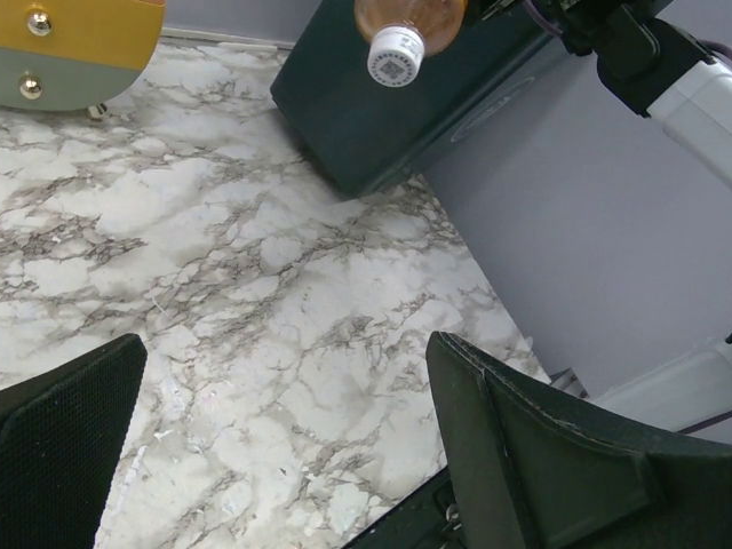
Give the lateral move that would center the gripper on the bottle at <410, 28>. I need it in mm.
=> 68 mm right
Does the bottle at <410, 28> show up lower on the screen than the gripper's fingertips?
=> no
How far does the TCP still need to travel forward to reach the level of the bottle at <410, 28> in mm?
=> approximately 215 mm
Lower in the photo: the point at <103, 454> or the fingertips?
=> the point at <103, 454>
